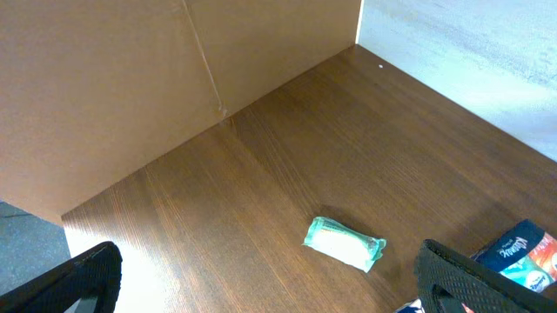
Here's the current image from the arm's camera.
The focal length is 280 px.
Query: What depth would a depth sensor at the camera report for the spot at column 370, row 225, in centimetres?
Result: 48.5
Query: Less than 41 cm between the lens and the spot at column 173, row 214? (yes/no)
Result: no
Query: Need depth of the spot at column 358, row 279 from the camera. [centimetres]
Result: 43.9
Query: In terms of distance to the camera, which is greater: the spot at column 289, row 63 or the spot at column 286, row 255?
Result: spot at column 289, row 63
